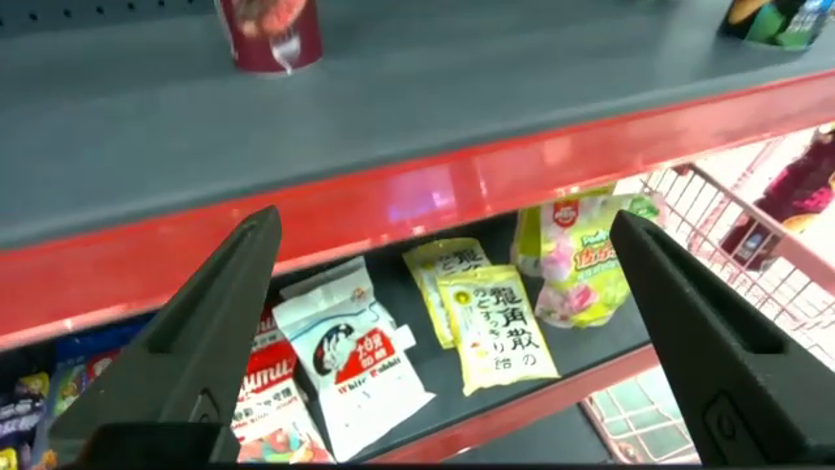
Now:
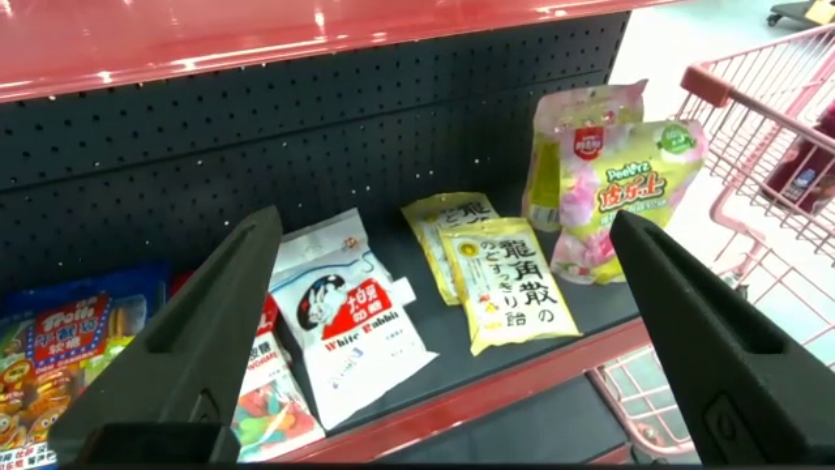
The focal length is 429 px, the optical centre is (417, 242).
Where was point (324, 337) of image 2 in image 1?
[337, 381]
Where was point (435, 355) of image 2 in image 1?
[433, 396]
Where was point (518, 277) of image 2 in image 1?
[506, 324]
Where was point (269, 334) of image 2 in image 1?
[290, 380]
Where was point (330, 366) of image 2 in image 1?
[342, 407]
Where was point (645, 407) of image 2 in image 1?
[626, 428]
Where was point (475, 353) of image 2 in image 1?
[467, 394]
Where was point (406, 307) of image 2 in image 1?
[407, 351]
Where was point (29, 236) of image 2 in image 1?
hidden
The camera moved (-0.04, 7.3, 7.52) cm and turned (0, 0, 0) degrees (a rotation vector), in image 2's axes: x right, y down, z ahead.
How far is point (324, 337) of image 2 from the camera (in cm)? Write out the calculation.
Same point in image 1: (337, 381)
Lens distortion: small
Without the rotation = (337, 381) rotated by (0, 0, 0) degrees = (337, 381)
Disparity in y = 381 − 337 = 44 px
Pixels from centre = 381 − 242 = 139 px
Depth = (focal length × move down − pixels from centre × move ahead) ÷ disparity = (429 × 7.3 − 139 × 7.52) ÷ 44 = (3131.7 − 1045.28) ÷ 44 = 2086.42 ÷ 44 = 47.4 cm
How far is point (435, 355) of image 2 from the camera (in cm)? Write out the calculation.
Same point in image 1: (433, 396)
Lens distortion: small
Without the rotation = (433, 396) rotated by (0, 0, 0) degrees = (433, 396)
Disparity in y = 396 − 355 = 41 px
Pixels from centre = 396 − 242 = 154 px
Depth = (focal length × move down − pixels from centre × move ahead) ÷ disparity = (429 × 7.3 − 154 × 7.52) ÷ 41 = (3131.7 − 1158.08) ÷ 41 = 1973.62 ÷ 41 = 48.1 cm
